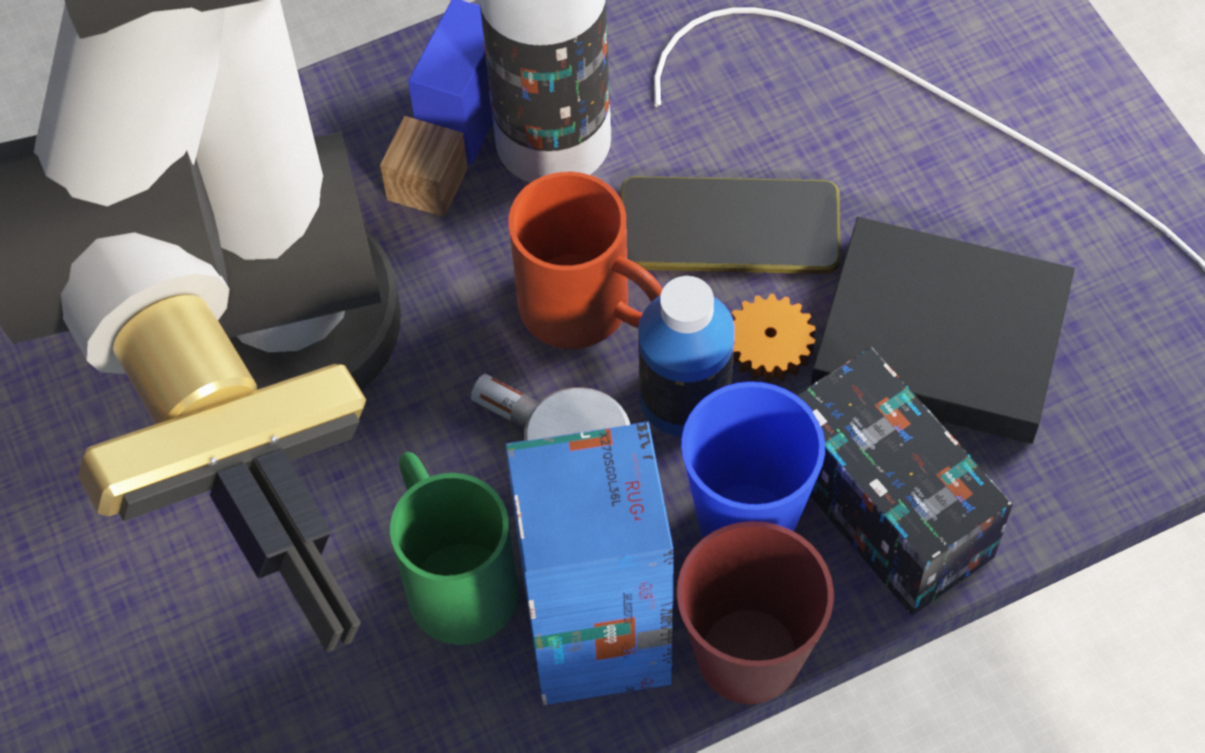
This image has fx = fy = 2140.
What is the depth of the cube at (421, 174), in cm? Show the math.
True size ≈ 5.5 cm
Endpoints: (412, 206), (436, 125)
Size in the image = √((436 - 412)² + (206 - 125)²) = 84 px
Distance = focal length · true size / size in the image = 2140 · 5.5 / 84 = 140.1 cm
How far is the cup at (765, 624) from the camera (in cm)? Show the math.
True size ≈ 9.6 cm
Endpoints: (731, 525), (787, 687)
Size in the image = √((787 - 731)² + (687 - 525)²) = 171 px
Distance = focal length · true size / size in the image = 2140 · 9.6 / 171 = 120.1 cm
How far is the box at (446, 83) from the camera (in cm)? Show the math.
True size ≈ 5.1 cm
Endpoints: (410, 88), (487, 79)
Size in the image = √((487 - 410)² + (88 - 79)²) = 78 px
Distance = focal length · true size / size in the image = 2140 · 5.1 / 78 = 139.9 cm
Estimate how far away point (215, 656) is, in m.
1.243
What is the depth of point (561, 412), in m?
1.189
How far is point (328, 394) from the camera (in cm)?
108.9
